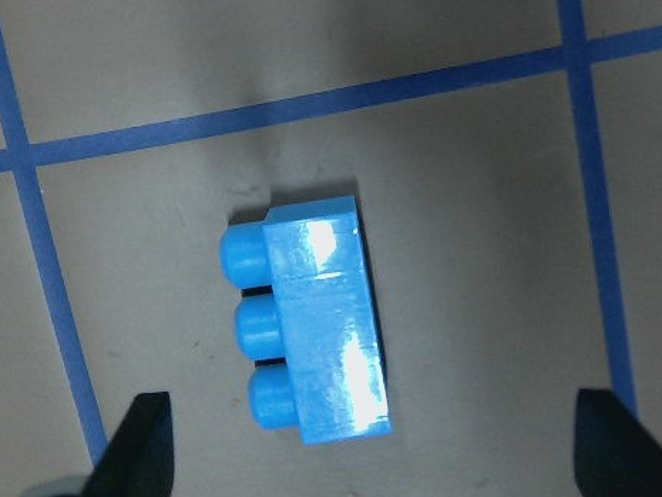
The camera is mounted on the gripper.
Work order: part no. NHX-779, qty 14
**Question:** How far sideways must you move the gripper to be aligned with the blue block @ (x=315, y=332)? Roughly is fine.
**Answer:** Maybe 17 mm left.

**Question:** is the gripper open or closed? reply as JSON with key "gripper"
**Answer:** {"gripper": "open"}

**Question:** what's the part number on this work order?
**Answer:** The part number is NHX-779.

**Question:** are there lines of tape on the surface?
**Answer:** yes, there are

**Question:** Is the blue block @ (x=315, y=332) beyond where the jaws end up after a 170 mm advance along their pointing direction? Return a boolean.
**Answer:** False

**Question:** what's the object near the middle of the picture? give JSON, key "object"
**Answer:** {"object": "toy building block with three round studs"}

